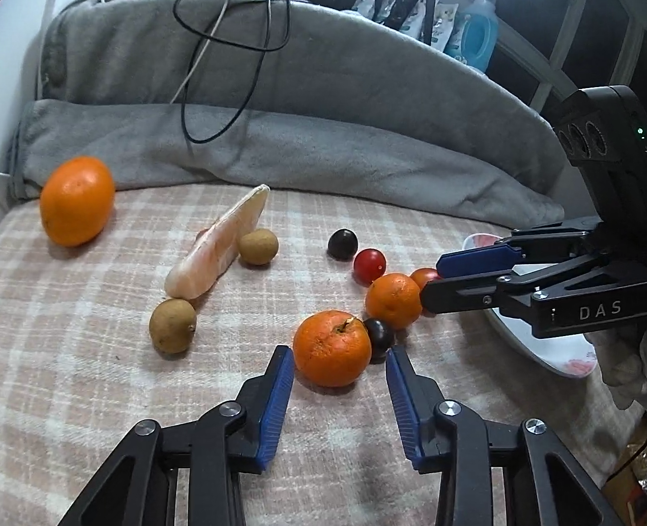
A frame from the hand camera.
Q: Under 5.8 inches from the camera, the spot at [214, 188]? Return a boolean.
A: false
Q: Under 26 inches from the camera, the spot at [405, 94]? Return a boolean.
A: true
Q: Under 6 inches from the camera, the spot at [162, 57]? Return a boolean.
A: false
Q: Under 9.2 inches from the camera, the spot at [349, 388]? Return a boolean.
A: true
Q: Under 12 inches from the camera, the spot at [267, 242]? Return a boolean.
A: true
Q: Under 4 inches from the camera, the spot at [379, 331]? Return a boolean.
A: false
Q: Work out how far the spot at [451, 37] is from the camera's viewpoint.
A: 20.6 inches, roughly.
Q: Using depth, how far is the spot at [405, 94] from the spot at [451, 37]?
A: Close to 19.3 inches.
